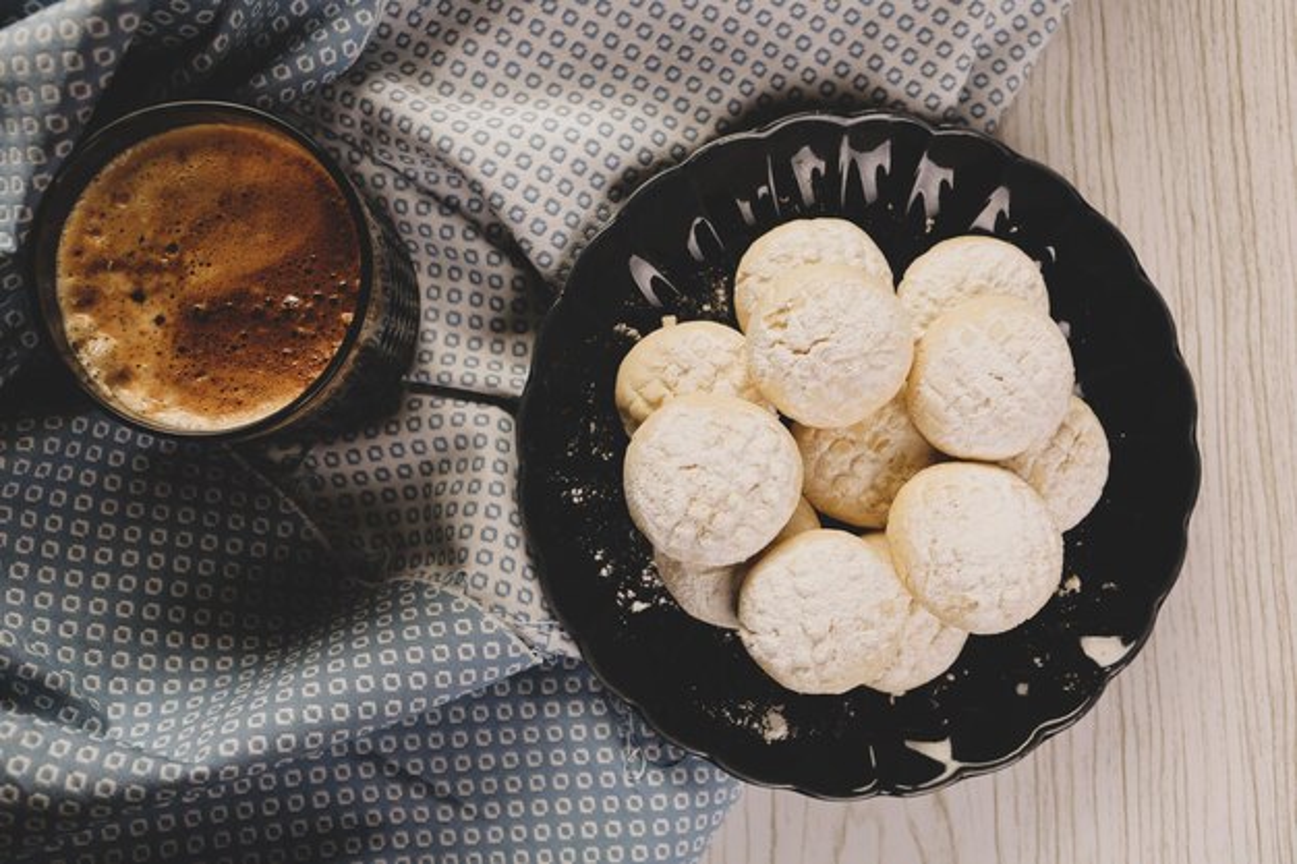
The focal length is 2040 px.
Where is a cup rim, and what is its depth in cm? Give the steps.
Pixel: (94, 166)
Opposite edges: (65, 162), (338, 373)
Size in pixels = sqrt((338 - 65)^2 + (373 - 162)^2) = 345 px
Real size ≈ 8.9 cm
Distance from the camera = focal length * real size / size in pixels = 2040 * 8.9 / 345 = 52.6 cm
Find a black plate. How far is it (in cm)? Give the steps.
Pixel: (693, 282)
Opposite edges: (817, 114), (879, 792)
Size in pixels = sqrt((879 - 817)^2 + (792 - 114)^2) = 681 px
Real size ≈ 18.5 cm
Distance from the camera = focal length * real size / size in pixels = 2040 * 18.5 / 681 = 55.4 cm
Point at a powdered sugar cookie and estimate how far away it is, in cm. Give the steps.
Pixel: (711, 479)
Opposite edges: (624, 485), (800, 471)
Size in pixels = sqrt((800 - 624)^2 + (485 - 471)^2) = 177 px
Real size ≈ 4.4 cm
Distance from the camera = focal length * real size / size in pixels = 2040 * 4.4 / 177 = 50.7 cm
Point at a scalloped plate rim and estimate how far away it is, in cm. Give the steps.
Pixel: (1107, 670)
Opposite edges: (697, 148), (1026, 751)
Size in pixels = sqrt((1026 - 697)^2 + (751 - 148)^2) = 687 px
Real size ≈ 18.5 cm
Distance from the camera = focal length * real size / size in pixels = 2040 * 18.5 / 687 = 54.9 cm
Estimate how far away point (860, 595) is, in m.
0.52
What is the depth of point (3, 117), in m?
0.54
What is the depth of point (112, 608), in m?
0.57
